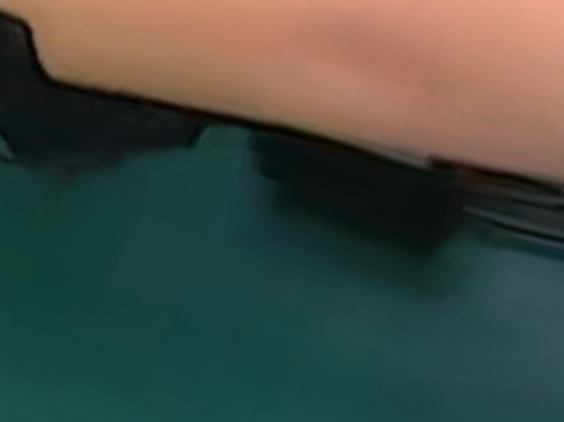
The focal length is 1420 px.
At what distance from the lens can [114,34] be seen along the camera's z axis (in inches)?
16.19

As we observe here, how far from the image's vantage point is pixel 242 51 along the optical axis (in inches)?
15.45

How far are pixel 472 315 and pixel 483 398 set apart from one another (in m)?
0.033

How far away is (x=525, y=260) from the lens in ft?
1.709

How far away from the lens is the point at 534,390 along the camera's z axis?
49.4 centimetres

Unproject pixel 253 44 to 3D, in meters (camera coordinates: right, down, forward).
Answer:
(-0.007, -0.045, 0.388)

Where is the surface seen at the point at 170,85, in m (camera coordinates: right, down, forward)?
(-0.032, -0.036, 0.419)

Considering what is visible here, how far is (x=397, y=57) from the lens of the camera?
1.172 feet

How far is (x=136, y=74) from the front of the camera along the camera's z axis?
1.376 feet

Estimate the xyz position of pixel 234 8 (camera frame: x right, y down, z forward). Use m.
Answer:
(-0.012, -0.054, 0.385)

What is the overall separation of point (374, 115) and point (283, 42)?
0.031 metres

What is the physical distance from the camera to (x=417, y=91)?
1.175 ft

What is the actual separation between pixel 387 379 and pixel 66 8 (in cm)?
17.6

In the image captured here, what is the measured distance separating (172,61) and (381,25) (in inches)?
3.07

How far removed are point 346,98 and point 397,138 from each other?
1.7 cm

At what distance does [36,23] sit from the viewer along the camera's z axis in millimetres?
417

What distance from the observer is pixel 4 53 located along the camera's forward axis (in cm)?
42.8

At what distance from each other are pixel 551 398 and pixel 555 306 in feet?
0.111
